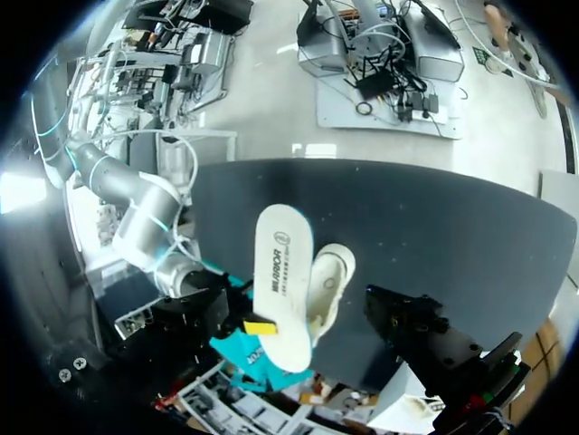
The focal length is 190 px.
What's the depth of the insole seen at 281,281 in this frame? 0.190m
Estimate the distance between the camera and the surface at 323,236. 0.382m
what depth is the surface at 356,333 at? 0.396m
